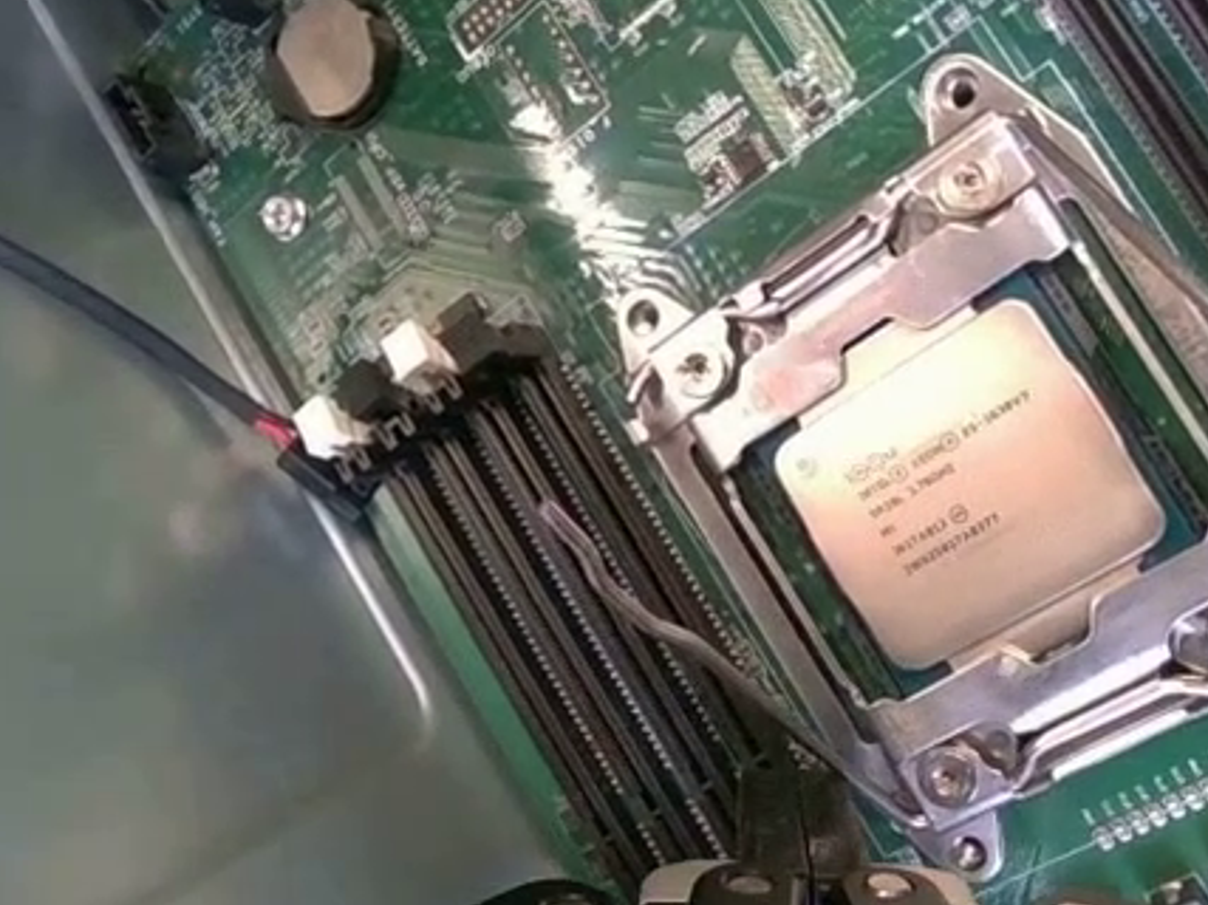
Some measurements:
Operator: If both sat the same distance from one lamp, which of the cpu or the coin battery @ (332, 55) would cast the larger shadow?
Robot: the cpu
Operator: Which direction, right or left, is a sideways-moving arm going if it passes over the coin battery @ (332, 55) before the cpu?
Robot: right
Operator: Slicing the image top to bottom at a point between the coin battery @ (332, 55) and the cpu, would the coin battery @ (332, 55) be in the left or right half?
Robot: left
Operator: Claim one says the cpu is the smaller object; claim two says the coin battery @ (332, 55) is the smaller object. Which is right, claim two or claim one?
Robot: claim two
